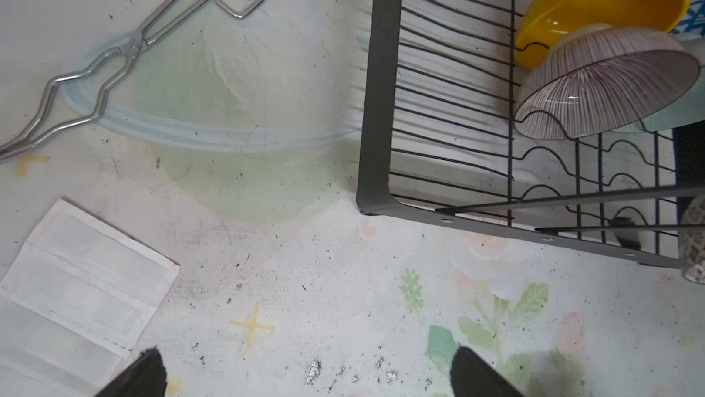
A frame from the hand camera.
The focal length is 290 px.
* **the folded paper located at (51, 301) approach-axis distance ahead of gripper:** 8.1 cm
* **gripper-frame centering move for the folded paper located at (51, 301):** Left 16.4 cm, then down 5.0 cm
